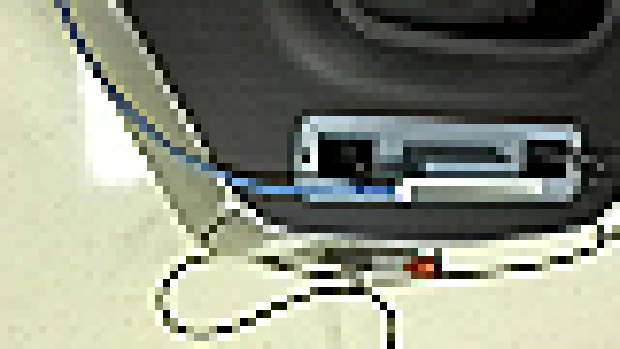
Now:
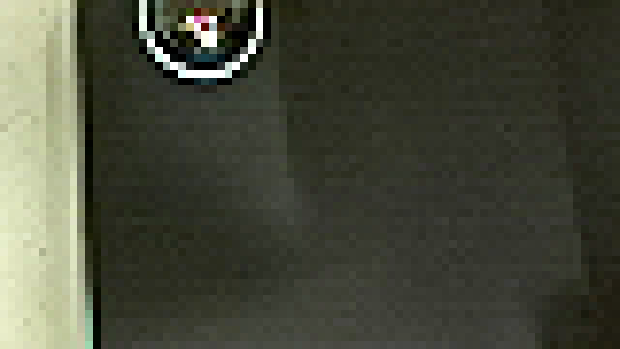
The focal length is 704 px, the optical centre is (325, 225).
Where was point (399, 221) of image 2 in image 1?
out of view
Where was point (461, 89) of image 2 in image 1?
out of view
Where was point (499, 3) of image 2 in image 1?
out of view
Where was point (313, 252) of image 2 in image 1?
out of view
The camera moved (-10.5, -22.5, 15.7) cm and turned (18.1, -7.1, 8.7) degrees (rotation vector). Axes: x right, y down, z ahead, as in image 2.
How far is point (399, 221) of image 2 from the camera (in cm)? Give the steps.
Same point in image 1: out of view, so can't triangulate
Estimated depth ≈ 31.3 cm
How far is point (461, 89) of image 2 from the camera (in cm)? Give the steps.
Same point in image 1: out of view, so can't triangulate
Estimated depth ≈ 32.8 cm
